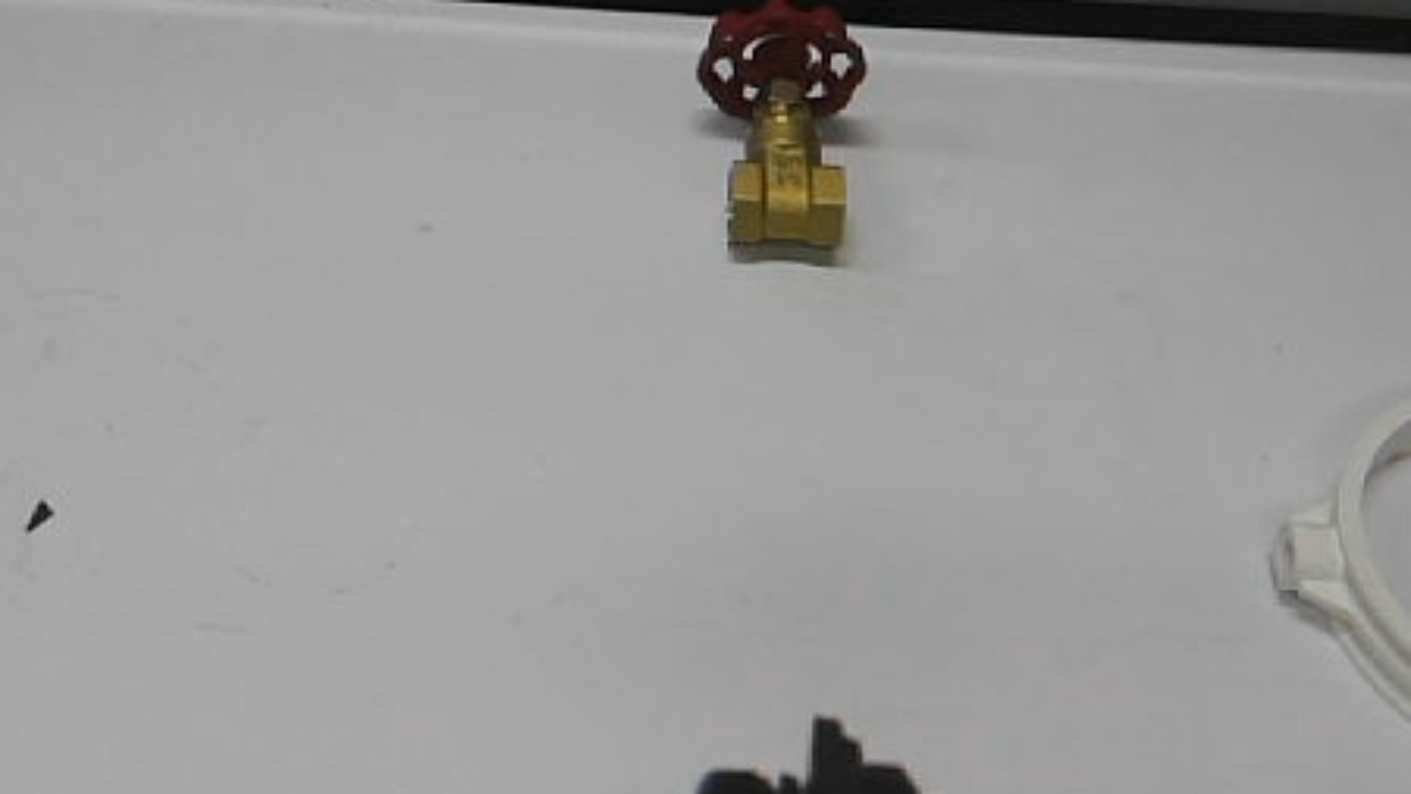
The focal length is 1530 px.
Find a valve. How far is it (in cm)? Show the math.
Position in the image: (779, 67)
Opposite edges: (775, 238), (785, 0)
Size in the image = √((785 − 775)² + (238 − 0)²) = 238 px
Physical size ≈ 7.4 cm
Distance = focal length × physical size ÷ size in the image = 1530 × 7.4 ÷ 238 = 47.6 cm
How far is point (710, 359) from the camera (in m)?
0.438
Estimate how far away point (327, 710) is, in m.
0.355
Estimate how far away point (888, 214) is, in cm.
48.4
